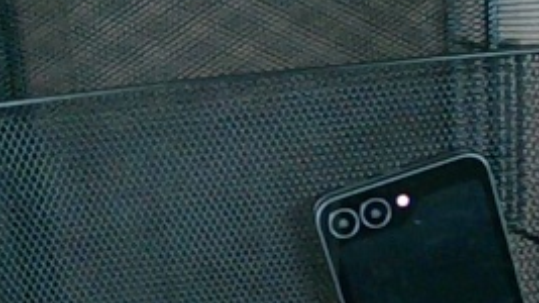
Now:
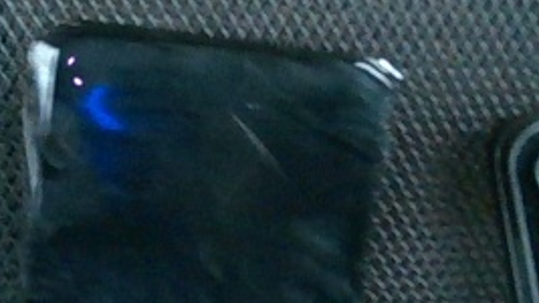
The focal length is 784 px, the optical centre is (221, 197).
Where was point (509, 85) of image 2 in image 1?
[333, 164]
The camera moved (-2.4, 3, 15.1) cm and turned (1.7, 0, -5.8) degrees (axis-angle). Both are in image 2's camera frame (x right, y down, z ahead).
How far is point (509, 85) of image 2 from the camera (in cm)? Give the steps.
Same point in image 1: (333, 164)
Lens distortion: small
Without the rotation = (333, 164) rotated by (-1.7, 0, 5.8) degrees = (335, 199)
Disparity in x = 335 − 509 = -174 px
Pixels from centre = 335 − 221 = 114 px
Depth = (focal length × move right − pixels from centre × move ahead) / disparity = (784 × (-2.4) − 114 × 15.1) / (-174) = (-1881.6 − 1721.4) / (-174) = -3603 / (-174) = 20.7 cm
